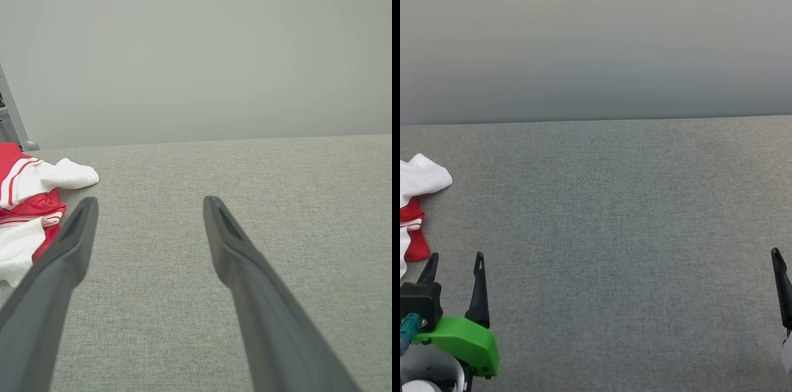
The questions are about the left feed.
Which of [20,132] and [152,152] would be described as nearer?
[152,152]

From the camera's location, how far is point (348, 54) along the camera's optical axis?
0.61m

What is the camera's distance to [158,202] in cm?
32.4

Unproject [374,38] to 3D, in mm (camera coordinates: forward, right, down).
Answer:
(590, 356, -319)

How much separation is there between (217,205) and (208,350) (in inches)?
6.17

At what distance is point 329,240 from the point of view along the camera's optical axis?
11.65 inches

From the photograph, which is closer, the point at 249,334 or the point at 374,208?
the point at 249,334

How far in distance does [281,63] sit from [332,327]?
545mm

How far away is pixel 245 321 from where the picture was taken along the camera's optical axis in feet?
0.24

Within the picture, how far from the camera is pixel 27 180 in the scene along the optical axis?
260 millimetres

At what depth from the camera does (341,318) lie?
9.35 inches

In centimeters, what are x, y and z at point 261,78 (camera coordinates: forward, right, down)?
(62.4, 14.3, -26.4)

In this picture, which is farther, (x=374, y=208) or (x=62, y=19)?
(x=62, y=19)

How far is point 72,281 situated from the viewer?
7.3 cm

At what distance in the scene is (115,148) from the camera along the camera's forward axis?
17.59 inches

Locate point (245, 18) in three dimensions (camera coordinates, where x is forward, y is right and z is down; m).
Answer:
(0.542, 0.098, -0.353)

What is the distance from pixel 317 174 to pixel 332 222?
0.09 meters

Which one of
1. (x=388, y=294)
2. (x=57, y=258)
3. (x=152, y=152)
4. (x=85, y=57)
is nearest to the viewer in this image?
(x=57, y=258)

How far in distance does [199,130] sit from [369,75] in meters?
0.38

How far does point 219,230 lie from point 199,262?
0.18m

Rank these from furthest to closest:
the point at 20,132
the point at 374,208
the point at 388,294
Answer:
the point at 20,132 → the point at 374,208 → the point at 388,294

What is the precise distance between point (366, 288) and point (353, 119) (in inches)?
22.34

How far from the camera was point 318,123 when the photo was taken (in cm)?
70.7
